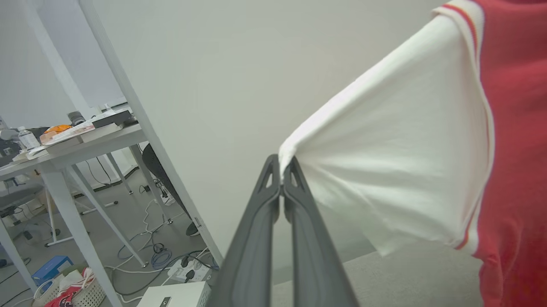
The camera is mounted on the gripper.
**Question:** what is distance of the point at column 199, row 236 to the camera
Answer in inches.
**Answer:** 48.8 in

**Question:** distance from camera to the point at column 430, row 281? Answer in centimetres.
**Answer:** 36.8 cm

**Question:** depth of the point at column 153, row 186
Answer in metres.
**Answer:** 1.341 m

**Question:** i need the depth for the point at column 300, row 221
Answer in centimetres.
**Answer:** 7.0 cm

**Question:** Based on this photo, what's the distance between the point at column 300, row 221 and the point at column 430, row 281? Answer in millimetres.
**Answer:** 466 mm

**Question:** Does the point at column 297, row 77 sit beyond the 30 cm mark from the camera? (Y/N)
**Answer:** Y

